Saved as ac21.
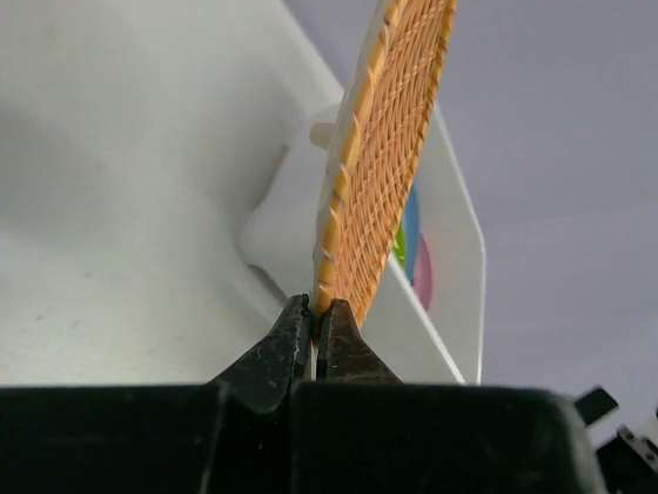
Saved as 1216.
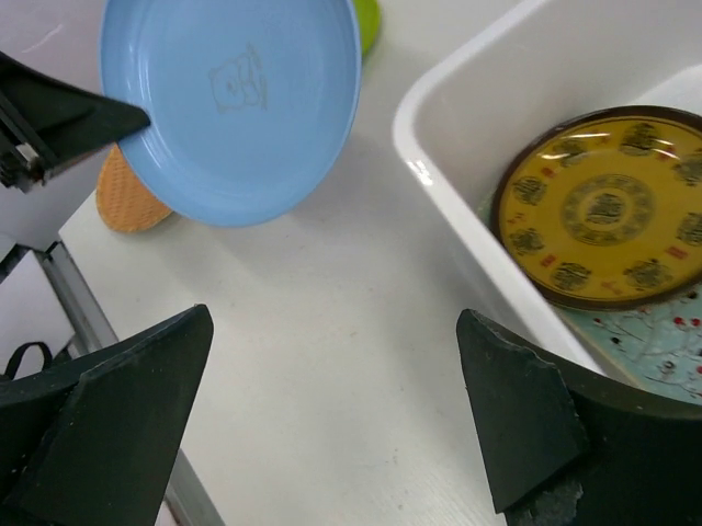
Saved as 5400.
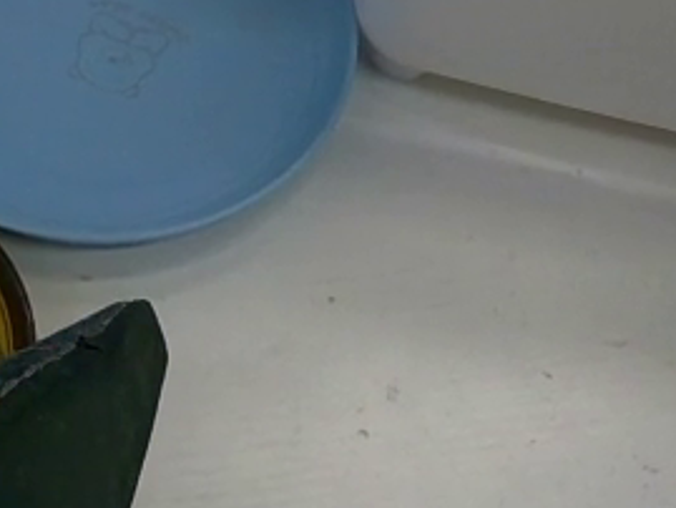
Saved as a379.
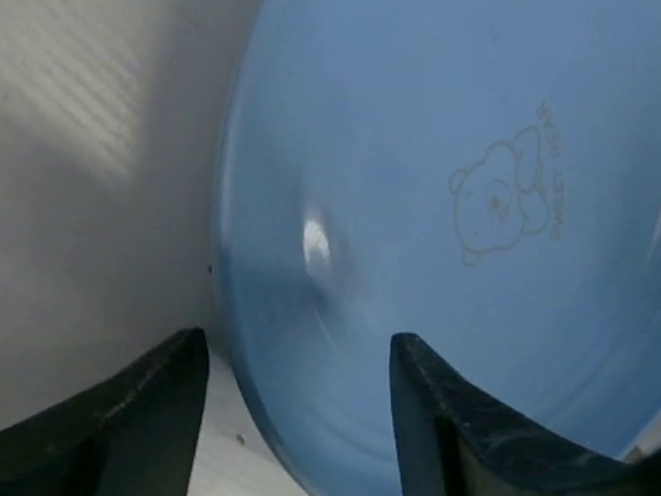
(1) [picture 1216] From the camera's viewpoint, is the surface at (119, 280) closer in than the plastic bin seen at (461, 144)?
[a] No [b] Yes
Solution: [a] No
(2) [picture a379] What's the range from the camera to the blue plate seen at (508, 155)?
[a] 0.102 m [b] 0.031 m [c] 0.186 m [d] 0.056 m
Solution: [c] 0.186 m
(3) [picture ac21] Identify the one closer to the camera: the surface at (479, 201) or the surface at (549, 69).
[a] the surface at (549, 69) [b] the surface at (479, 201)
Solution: [a] the surface at (549, 69)
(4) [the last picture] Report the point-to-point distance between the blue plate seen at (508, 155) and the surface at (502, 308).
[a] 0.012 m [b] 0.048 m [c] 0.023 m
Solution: [b] 0.048 m
